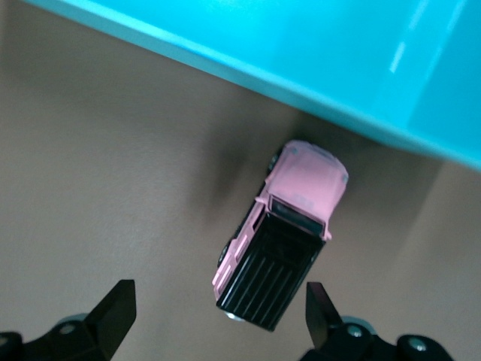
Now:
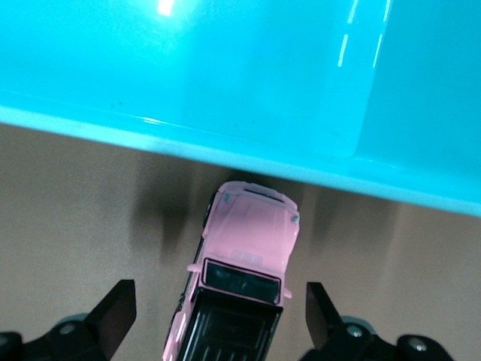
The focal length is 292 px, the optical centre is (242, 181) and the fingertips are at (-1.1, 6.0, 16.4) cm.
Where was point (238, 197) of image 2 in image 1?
[304, 152]
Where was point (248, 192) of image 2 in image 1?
[311, 150]
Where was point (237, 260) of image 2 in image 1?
[294, 201]
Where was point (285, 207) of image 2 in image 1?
[338, 168]
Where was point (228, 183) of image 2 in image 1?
[294, 140]
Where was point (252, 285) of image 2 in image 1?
[303, 222]
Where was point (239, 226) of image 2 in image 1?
[300, 175]
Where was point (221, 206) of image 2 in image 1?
[289, 157]
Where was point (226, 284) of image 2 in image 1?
[285, 216]
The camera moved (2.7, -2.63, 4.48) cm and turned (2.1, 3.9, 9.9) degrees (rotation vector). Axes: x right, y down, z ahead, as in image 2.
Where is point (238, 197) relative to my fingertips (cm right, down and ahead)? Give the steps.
Same point in image 1: (304, 152)
Lens distortion: small
Corrected for the turn = (304, 152) rotated by (-2.1, -3.9, -9.9) degrees = (279, 155)
Shift in y = 155 - 197 = -42 px
Pixels from centre = 155 - 181 = -26 px
Depth = (focal length * move down - pixels from centre * move ahead) / shift = (292 * (-2.63) - (-26) * 4.48) / (-42) = (-767.96 - (-116.48)) / (-42) = -651.48 / (-42) = 15.5 cm
Right of the camera = (x - centre x) * depth / focal length = (238 - 242) * 15.5 / 292 = -0.2 cm
Down from the camera = (y - centre y) * depth / focal length = (197 - 181) * 15.5 / 292 = 0.8 cm
Offset = (right, down, depth) - fingertips = (-0.2, 0.8, 15.5) - (-1.1, 6.0, 16.4) = (0.9, -5.2, -0.9) cm
Between the fingers? no
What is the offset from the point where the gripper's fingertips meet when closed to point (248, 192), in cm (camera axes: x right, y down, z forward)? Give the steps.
Same point in image 1: (311, 150)
Lens distortion: small
Corrected for the turn = (311, 150) rotated by (-2.1, -3.9, -9.9) degrees = (285, 152)
Shift in y = 152 - 192 = -40 px
Pixels from centre = 152 - 181 = -29 px
Depth = (focal length * move down - pixels from centre * move ahead) / shift = (292 * (-2.63) - (-29) * 4.48) / (-40) = (-767.96 - (-129.92)) / (-40) = -638.04 / (-40) = 16.0 cm
Right of the camera = (x - centre x) * depth / focal length = (248 - 242) * 16.0 / 292 = 0.3 cm
Down from the camera = (y - centre y) * depth / focal length = (192 - 181) * 16.0 / 292 = 0.6 cm
Offset = (right, down, depth) - fingertips = (0.3, 0.6, 16.0) - (-1.1, 6.0, 16.4) = (1.4, -5.4, -0.4) cm
Between the fingers? no
